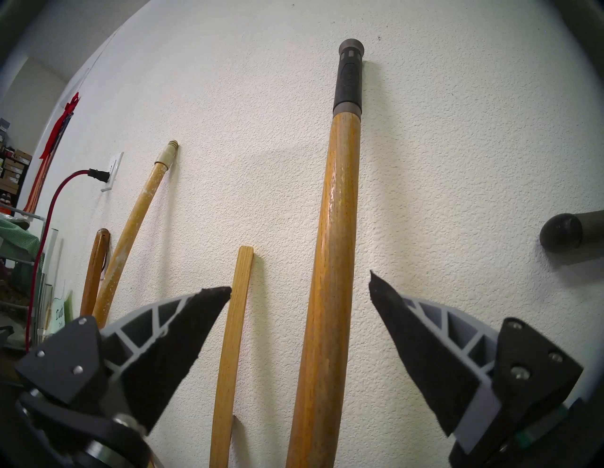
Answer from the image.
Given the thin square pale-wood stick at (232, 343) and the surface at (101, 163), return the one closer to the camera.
The thin square pale-wood stick at (232, 343)

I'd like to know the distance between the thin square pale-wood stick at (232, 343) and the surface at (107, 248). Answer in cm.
44.4 cm

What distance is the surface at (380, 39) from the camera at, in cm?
34.8 cm

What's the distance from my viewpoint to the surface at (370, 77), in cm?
33.5 cm

